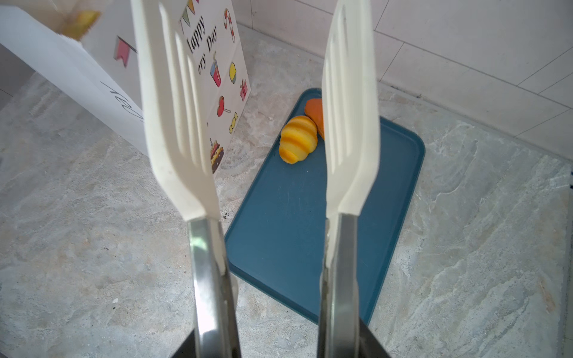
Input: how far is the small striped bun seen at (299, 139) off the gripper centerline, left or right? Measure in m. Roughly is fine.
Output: right 0.05 m
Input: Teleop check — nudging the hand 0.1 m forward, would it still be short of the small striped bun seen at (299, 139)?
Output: yes
